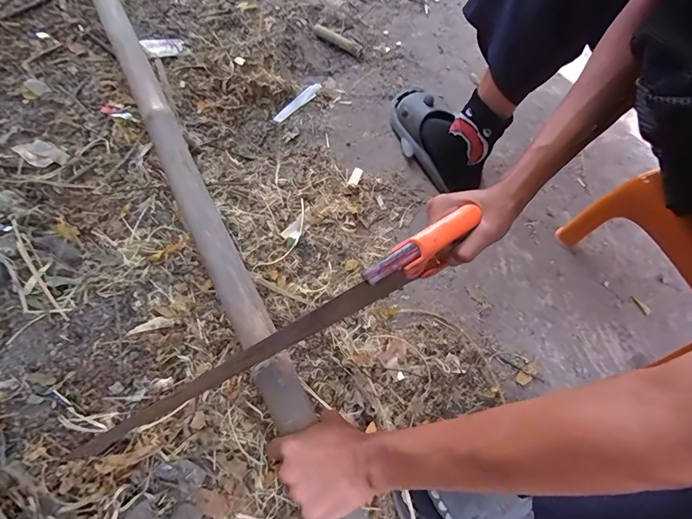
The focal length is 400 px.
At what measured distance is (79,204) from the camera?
649mm

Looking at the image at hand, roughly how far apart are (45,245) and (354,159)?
562 millimetres

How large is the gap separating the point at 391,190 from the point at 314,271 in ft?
0.826

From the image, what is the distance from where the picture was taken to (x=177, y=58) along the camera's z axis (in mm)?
932

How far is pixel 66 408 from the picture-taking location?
48.6 cm

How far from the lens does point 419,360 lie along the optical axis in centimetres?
65.5

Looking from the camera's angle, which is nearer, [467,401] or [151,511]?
[151,511]

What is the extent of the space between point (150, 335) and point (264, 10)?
920mm

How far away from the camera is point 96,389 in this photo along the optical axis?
1.659 feet

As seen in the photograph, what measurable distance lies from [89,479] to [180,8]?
1.052m

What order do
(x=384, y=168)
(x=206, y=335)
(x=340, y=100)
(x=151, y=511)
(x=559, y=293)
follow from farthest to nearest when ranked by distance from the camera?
(x=340, y=100)
(x=384, y=168)
(x=559, y=293)
(x=206, y=335)
(x=151, y=511)

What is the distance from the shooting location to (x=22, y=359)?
50.9cm

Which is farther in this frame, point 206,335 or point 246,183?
point 246,183

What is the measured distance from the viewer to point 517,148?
0.888 m

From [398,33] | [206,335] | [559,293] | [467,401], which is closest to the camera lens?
[206,335]

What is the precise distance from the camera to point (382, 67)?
1.000 m

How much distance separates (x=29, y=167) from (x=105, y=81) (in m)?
0.264

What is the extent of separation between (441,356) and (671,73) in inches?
18.64

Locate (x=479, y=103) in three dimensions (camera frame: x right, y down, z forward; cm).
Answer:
(23.1, -27.0, 68.7)

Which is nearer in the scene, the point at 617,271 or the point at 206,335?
the point at 206,335

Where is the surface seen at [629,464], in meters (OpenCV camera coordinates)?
(0.160, 0.115, 0.222)

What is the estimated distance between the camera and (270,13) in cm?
106.0

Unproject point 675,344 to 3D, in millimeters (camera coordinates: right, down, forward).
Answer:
(560, 144, 667)
